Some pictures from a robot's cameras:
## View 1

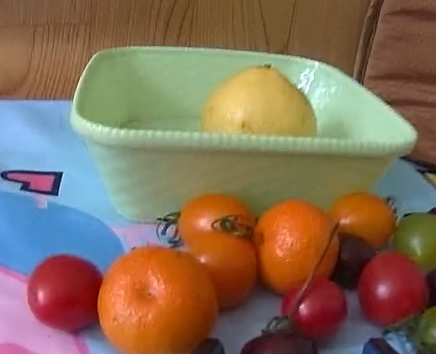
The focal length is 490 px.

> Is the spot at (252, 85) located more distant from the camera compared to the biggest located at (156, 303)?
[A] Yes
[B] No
A
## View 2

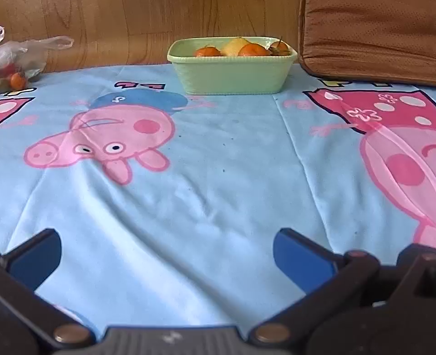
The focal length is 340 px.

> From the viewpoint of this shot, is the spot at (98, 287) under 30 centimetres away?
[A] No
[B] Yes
B
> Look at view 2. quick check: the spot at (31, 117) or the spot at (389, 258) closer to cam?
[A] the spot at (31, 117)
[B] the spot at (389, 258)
B
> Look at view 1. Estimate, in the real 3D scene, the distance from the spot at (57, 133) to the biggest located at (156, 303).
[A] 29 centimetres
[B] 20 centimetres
B
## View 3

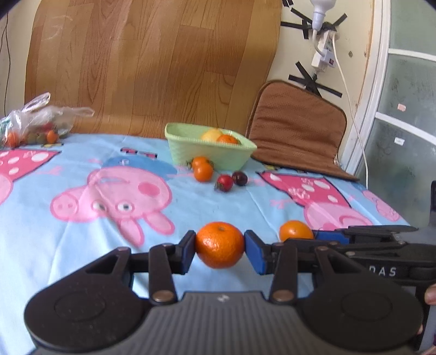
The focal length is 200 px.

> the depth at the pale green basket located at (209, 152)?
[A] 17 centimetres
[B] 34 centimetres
B
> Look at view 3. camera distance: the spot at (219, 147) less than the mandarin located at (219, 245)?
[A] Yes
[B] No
B
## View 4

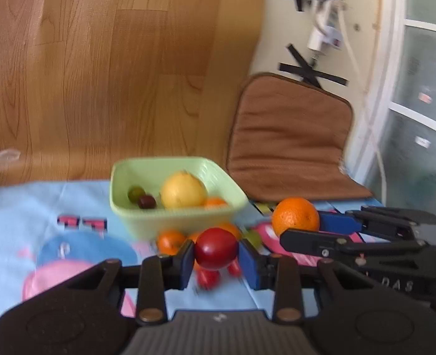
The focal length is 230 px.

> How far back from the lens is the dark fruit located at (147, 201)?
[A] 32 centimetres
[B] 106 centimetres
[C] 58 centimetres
A
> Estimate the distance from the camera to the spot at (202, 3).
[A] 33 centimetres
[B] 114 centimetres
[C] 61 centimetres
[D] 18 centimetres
A
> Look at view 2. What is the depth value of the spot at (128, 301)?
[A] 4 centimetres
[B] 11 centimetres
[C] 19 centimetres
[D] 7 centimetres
C
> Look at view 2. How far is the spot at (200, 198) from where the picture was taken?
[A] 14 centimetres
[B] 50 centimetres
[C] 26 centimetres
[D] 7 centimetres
C
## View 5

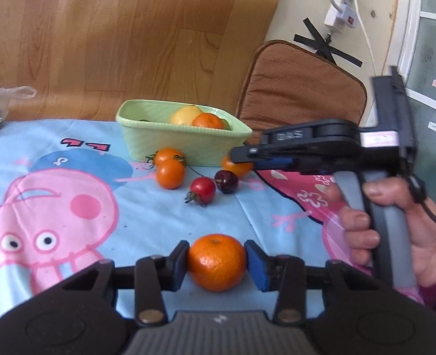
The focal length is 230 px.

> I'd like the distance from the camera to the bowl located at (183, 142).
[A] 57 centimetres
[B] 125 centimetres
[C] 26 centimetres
C
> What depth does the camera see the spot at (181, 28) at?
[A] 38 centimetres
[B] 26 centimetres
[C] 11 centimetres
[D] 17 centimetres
A
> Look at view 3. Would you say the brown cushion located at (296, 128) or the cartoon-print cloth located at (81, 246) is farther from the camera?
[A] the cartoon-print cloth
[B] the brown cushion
B
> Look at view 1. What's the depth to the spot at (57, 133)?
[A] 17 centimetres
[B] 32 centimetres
B
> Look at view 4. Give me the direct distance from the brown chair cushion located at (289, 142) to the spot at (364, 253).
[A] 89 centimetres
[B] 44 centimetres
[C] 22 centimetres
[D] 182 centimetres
B
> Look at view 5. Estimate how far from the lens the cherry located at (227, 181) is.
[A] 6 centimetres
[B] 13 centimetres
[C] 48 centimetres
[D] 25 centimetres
D
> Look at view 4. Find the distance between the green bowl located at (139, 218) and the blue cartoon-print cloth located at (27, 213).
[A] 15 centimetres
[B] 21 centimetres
B
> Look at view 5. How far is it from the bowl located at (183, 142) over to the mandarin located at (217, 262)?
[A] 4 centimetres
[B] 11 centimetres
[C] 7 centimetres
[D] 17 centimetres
D
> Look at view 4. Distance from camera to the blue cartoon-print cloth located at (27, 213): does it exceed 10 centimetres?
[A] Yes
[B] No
A
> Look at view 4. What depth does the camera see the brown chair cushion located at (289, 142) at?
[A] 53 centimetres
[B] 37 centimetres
A
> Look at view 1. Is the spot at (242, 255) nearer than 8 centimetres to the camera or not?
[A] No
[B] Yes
A
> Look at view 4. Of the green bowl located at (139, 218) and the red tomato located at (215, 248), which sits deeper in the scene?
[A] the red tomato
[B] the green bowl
B
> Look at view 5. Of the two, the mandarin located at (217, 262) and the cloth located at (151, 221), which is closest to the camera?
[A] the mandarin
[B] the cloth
A
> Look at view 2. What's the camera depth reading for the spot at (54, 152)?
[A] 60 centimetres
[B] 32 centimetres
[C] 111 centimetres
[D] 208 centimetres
B
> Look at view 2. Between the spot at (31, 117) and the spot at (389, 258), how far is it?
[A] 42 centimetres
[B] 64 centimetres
A
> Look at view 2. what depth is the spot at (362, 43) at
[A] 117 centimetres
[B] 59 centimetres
B
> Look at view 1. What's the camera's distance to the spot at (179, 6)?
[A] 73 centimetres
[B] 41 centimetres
B
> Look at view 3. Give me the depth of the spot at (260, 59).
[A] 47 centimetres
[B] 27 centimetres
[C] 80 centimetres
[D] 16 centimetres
A
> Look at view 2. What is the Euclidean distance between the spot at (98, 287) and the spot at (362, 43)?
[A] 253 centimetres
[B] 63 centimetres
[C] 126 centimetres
B
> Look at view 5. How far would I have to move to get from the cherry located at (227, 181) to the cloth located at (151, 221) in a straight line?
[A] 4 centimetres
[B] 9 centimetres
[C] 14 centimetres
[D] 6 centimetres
B
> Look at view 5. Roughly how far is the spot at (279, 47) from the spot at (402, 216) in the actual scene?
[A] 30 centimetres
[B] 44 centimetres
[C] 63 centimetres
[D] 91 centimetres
B
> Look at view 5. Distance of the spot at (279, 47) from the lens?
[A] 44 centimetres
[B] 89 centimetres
A
